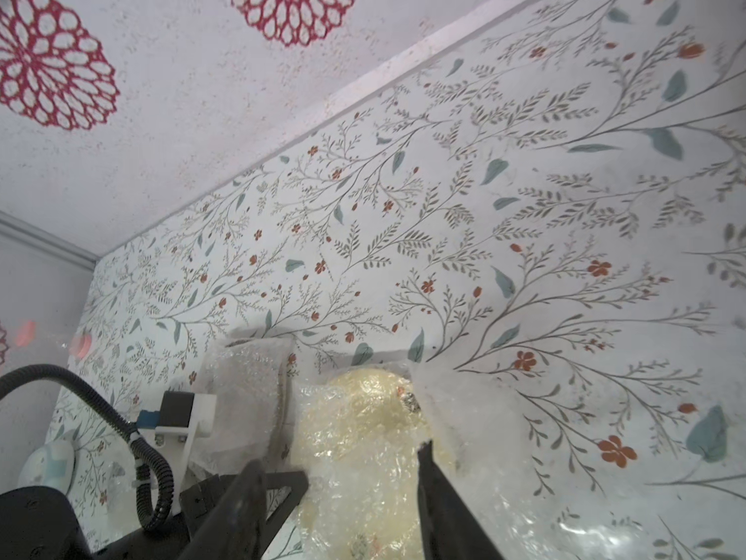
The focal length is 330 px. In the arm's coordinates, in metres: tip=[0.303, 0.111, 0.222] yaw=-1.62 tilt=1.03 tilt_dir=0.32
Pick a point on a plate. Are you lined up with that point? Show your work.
Plate: at (358, 428)
Where the gripper would land, going straight down: (485, 477)
Offset right in the image ~ -0.099 m
Offset up in the image ~ 0.035 m
Image right, in the arm's axes = (cos(yaw), sin(yaw)) = (cos(-1.62), sin(-1.62)) = (-0.049, -0.999)
Image up, in the arm's axes = (-sin(yaw), cos(yaw)) = (0.999, -0.049)
Move = offset right * image right + offset up * image up = -0.099 * (-0.049, -0.999) + 0.035 * (0.999, -0.049) = (0.040, 0.097) m
Goal = tip + move = (0.303, 0.111) + (0.040, 0.097) = (0.343, 0.208) m
Distance to move = sqrt(0.040**2 + 0.097**2) = 0.105 m
Lined up (within 0.02 m)? 0.105 >= 0.02, so no
